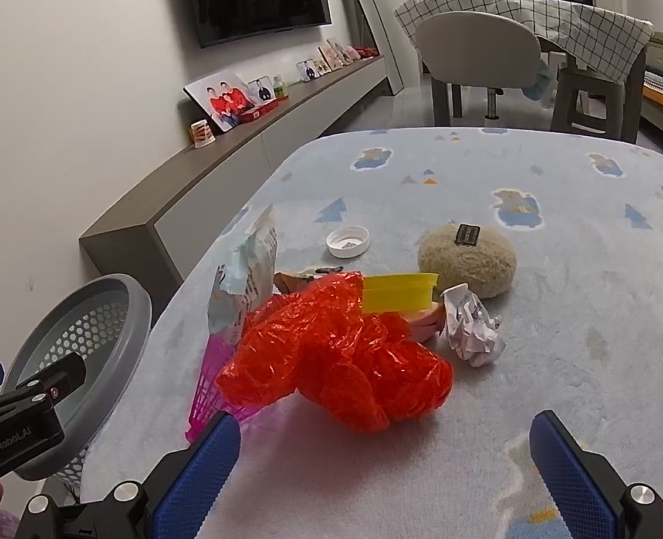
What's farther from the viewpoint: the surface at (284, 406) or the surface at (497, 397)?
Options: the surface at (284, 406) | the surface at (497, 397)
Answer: the surface at (284, 406)
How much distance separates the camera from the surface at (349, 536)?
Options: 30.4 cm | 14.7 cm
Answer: 14.7 cm
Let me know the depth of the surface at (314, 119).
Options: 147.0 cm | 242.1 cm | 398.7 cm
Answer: 147.0 cm
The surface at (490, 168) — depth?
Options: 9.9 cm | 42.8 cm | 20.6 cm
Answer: 42.8 cm
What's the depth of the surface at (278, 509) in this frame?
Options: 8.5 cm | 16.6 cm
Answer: 16.6 cm
